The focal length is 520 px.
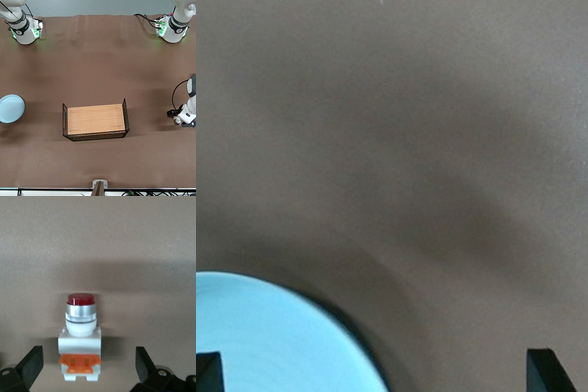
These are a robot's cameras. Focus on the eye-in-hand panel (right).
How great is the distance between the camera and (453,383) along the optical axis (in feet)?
0.804

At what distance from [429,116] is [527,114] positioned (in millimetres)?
43

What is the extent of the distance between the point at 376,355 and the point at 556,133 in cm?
13.4

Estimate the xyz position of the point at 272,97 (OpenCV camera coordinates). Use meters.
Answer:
(-0.057, -0.047, 0.247)

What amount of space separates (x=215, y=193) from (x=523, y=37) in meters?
0.165

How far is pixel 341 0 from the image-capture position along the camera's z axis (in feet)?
0.765

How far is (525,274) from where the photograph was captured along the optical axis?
23.1 cm

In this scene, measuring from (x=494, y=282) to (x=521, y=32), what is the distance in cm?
11.1

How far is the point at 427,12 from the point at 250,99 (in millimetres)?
94

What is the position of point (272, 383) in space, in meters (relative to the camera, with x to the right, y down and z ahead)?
(-0.060, 0.093, 0.263)

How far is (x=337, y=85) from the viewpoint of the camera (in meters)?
0.239

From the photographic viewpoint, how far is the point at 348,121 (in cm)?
24.0

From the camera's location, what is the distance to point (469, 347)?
0.241 m

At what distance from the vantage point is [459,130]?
229mm

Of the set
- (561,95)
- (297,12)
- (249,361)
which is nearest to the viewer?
(561,95)

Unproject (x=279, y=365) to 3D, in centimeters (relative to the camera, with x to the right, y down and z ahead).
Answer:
(-5.6, 8.4, 26.0)

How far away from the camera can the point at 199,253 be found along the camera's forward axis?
26.6cm

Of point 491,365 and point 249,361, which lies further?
point 249,361

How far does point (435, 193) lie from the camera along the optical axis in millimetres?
235

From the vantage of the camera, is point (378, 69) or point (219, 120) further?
point (219, 120)

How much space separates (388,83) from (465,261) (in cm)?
8.9

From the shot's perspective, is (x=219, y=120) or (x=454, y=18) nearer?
(x=454, y=18)

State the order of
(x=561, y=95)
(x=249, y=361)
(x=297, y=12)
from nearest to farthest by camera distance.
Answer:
(x=561, y=95) → (x=297, y=12) → (x=249, y=361)
